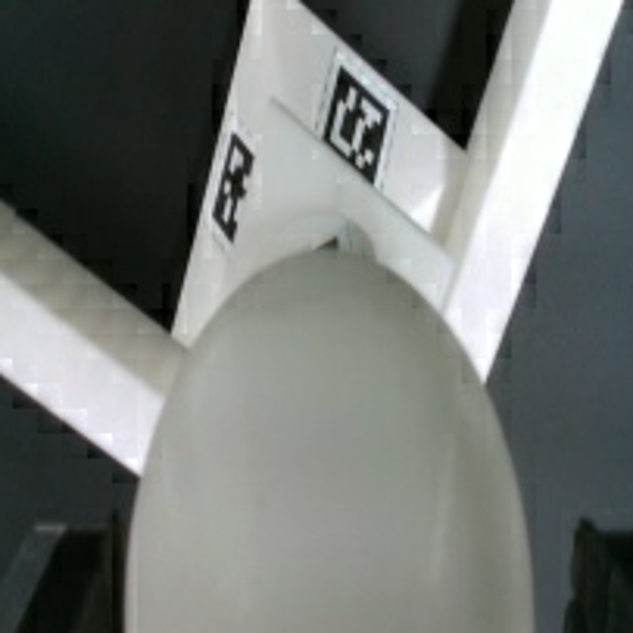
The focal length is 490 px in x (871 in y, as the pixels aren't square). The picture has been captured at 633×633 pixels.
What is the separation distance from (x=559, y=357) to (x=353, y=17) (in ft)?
0.38

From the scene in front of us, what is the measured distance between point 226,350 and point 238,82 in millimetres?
113

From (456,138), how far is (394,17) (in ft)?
0.12

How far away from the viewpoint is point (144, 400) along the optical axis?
17.4 cm

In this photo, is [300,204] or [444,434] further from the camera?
[300,204]

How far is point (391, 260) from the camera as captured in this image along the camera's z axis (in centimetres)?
13.4

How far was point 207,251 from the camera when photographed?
0.19 metres

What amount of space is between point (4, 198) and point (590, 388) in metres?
0.24

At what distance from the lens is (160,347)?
0.19m

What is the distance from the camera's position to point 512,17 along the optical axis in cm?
17.8

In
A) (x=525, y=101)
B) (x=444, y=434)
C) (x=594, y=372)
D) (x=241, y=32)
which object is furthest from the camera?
(x=594, y=372)

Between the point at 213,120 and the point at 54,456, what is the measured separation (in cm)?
10.7

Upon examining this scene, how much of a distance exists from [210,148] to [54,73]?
58 millimetres

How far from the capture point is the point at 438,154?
180mm

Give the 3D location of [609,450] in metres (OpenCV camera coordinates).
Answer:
(0.128, 0.033, 0.216)

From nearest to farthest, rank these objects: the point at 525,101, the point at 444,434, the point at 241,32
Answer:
the point at 444,434 → the point at 525,101 → the point at 241,32

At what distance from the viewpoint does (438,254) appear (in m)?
0.13

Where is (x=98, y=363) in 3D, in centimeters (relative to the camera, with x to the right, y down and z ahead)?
(-7.6, 0.9, 17.1)

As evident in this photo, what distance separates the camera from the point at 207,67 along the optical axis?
183 mm

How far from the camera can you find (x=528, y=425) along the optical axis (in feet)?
0.70

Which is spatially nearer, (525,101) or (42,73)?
(525,101)

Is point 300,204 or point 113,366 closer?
point 300,204

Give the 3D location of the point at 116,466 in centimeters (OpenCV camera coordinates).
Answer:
(-8.6, 3.6, 21.3)
